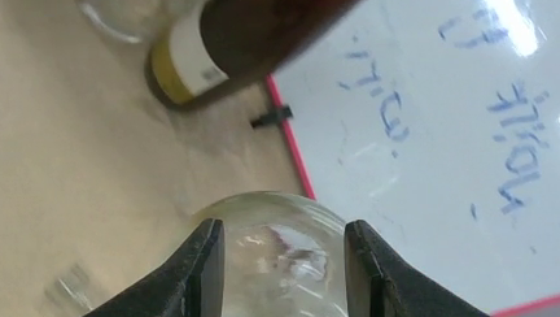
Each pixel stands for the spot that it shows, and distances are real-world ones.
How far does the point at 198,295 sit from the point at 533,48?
1.562ft

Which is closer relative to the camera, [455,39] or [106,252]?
[106,252]

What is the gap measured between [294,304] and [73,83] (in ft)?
1.233

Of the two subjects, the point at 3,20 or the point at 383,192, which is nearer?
the point at 3,20

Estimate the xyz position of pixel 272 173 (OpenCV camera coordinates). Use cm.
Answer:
(-0.7, 1.5, 55.6)

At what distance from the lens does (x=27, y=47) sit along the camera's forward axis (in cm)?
44.0

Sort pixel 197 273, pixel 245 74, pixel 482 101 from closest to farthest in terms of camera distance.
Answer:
pixel 197 273 < pixel 245 74 < pixel 482 101

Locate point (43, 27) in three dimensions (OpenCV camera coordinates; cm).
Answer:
(-18.6, -10.2, 44.9)

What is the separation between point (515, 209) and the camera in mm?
502

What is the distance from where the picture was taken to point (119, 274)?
44.7 cm

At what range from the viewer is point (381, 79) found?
0.523 metres

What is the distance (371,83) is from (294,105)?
7.5 cm

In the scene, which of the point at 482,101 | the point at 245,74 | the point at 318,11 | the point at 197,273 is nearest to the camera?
the point at 197,273

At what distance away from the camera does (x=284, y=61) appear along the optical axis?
1.320ft

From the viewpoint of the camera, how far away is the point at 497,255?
0.507m

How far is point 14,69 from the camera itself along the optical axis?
430mm

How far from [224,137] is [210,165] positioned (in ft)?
0.107

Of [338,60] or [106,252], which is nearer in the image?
[106,252]

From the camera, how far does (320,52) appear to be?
0.534 m

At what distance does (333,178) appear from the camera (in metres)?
0.537

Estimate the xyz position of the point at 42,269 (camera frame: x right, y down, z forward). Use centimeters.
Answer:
(-17.5, 8.2, 41.4)

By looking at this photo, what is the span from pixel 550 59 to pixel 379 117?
15.8cm

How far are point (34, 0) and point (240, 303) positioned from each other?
1.307 feet
